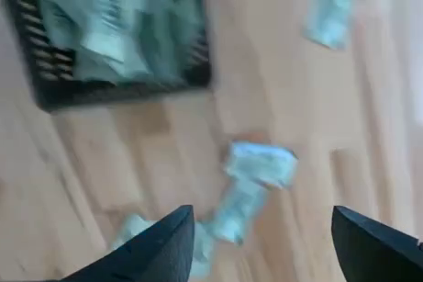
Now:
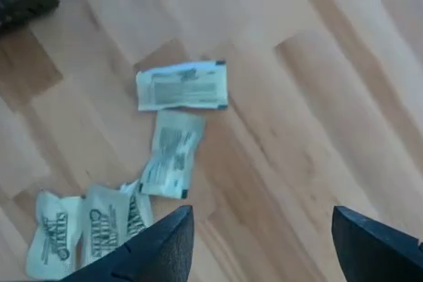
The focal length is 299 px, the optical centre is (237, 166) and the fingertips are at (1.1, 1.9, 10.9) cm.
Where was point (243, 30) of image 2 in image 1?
[315, 133]
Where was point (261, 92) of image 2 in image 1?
[310, 181]
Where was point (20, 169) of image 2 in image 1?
[117, 190]
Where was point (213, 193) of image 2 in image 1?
[255, 242]
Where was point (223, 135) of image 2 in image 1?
[275, 205]
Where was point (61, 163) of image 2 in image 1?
[150, 193]
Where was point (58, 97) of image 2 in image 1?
[164, 143]
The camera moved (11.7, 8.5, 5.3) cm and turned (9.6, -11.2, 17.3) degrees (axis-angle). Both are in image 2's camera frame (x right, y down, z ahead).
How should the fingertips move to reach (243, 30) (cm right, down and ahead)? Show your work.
In image 1: (315, 133)
Lens distortion: small
With the camera's turn undone = (315, 133) rotated by (-9.6, 11.2, -17.3) degrees = (373, 150)
Disparity in x = 373 - 243 = 130 px
Pixels from centre = 373 - 237 = 136 px
Depth = (focal length × move right - pixels from centre × move ahead) / disparity = (299 × 11.7 - 136 × 5.3) / 130 = (3498.3 - 720.8) / 130 = 2777.5 / 130 = 21.4 cm
Right of the camera = (x - centre x) × depth / focal length = (243 - 237) × 21.4 / 299 = 0.4 cm
Down from the camera = (y - centre y) × depth / focal length = (30 - 166) × 21.4 / 299 = -9.7 cm
Offset = (right, down, depth) - fingertips = (0.4, -9.7, 21.4) - (1.1, 1.9, 10.9) = (-0.7, -11.6, 10.5) cm
Between the fingers? no
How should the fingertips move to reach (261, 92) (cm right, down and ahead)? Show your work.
In image 1: (310, 181)
Lens distortion: small
With the camera's turn undone = (310, 181) rotated by (-9.6, 11.2, -17.3) degrees = (386, 200)
Disparity in x = 386 - 261 = 125 px
Pixels from centre = 386 - 237 = 149 px
Depth = (focal length × move right - pixels from centre × move ahead) / disparity = (299 × 11.7 - 149 × 5.3) / 125 = (3498.3 - 789.7) / 125 = 2708.6 / 125 = 21.7 cm
Right of the camera = (x - centre x) × depth / focal length = (261 - 237) × 21.7 / 299 = 1.7 cm
Down from the camera = (y - centre y) × depth / focal length = (92 - 166) × 21.7 / 299 = -5.4 cm
Offset = (right, down, depth) - fingertips = (1.7, -5.4, 21.7) - (1.1, 1.9, 10.9) = (0.6, -7.3, 10.8) cm
Between the fingers? no
